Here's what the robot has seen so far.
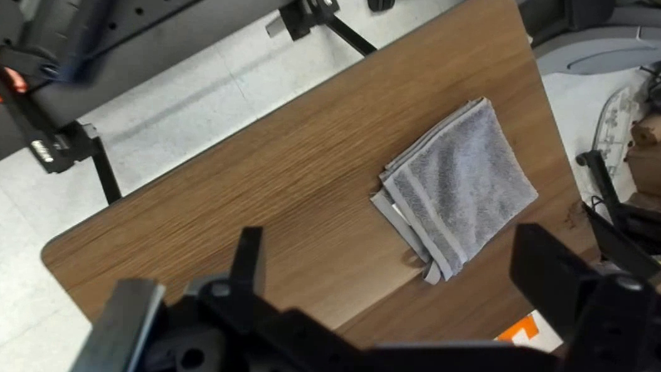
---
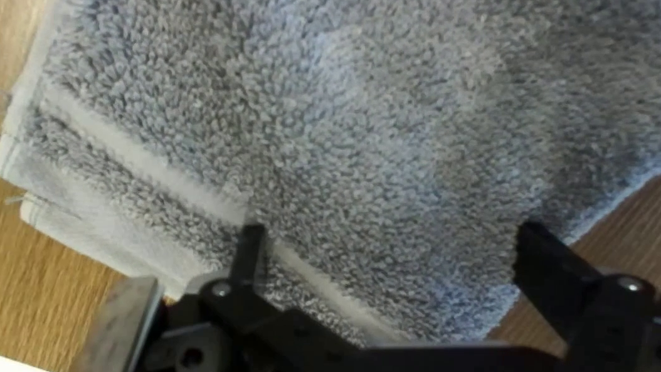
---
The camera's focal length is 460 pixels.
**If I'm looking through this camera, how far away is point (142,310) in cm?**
10.1 cm.

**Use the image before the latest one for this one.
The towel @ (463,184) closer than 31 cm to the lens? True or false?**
False.

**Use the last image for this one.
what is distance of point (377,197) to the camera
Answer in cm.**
15.9 cm.

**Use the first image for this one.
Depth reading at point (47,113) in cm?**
41.9 cm.

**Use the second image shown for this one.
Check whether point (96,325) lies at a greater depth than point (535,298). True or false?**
False.

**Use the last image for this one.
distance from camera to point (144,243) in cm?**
16.0 cm.

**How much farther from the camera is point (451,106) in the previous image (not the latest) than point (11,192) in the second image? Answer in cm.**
48.5 cm.

